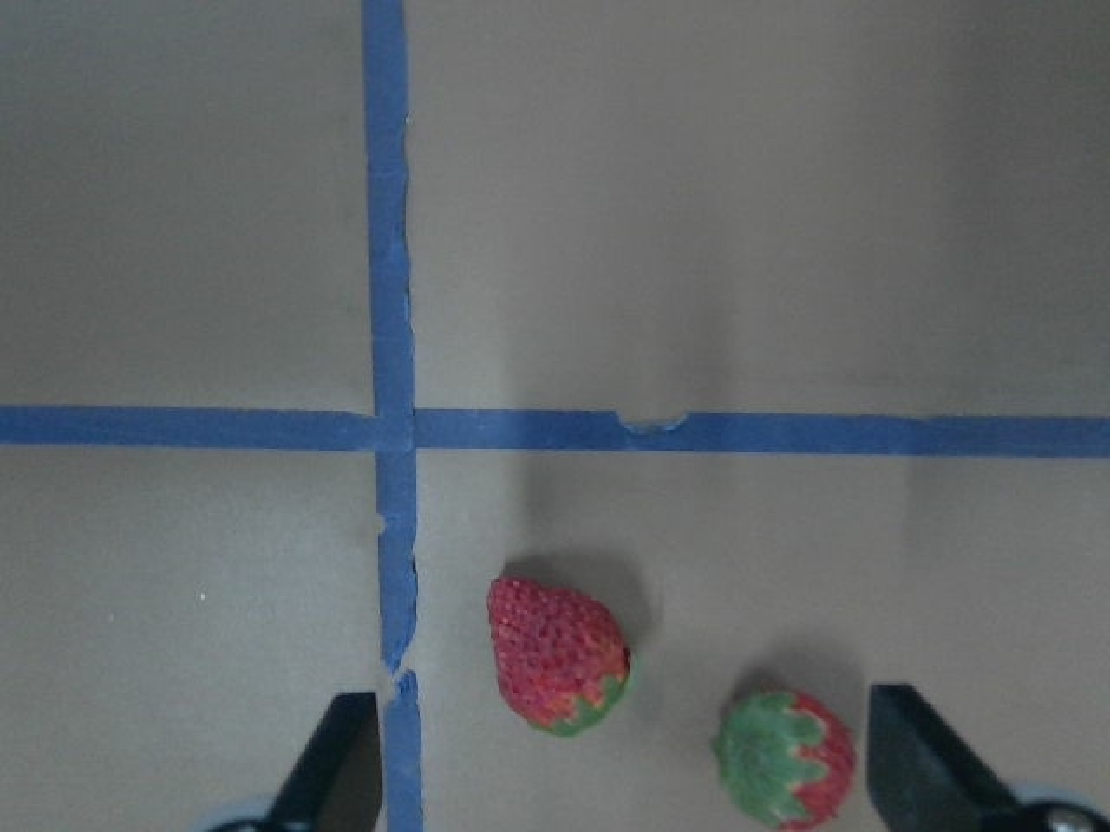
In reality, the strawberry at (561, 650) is 3.0cm wide.
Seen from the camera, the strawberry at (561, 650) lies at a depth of 18.0cm.
